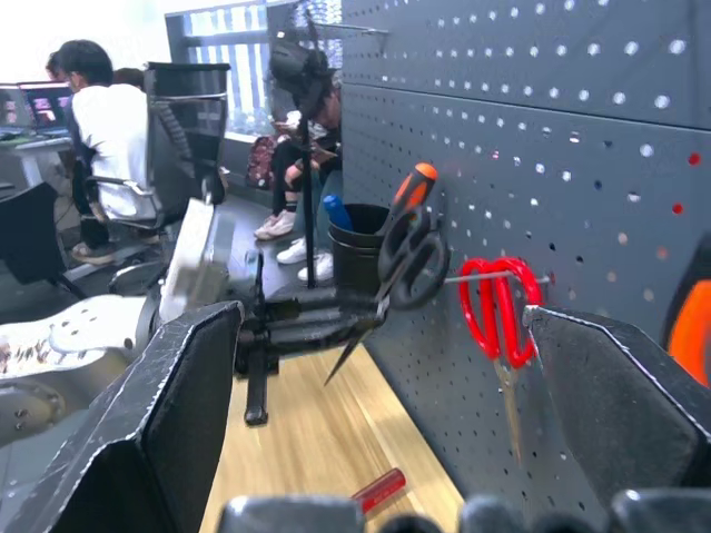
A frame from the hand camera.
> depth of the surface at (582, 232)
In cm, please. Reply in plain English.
Close to 25.8 cm.
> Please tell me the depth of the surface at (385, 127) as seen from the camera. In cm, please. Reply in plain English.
51.2 cm from the camera.
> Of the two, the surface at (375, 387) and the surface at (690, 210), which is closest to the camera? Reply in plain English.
Pretty sure it's the surface at (690, 210).
